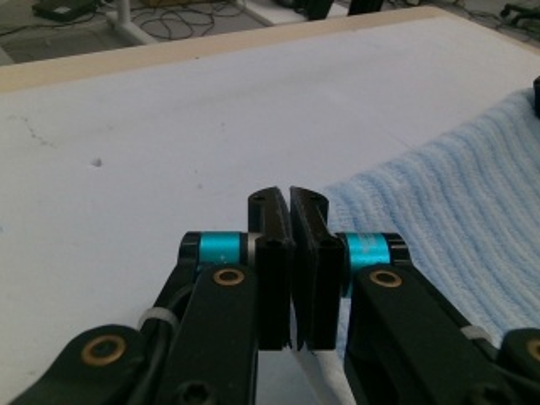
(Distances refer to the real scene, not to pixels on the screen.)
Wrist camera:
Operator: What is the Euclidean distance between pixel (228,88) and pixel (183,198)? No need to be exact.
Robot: 0.12 meters
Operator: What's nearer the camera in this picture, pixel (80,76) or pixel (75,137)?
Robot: pixel (75,137)
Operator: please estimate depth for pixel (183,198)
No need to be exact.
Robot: 0.19 meters
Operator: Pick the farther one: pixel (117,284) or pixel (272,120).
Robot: pixel (272,120)
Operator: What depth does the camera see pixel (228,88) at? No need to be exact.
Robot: 0.28 meters
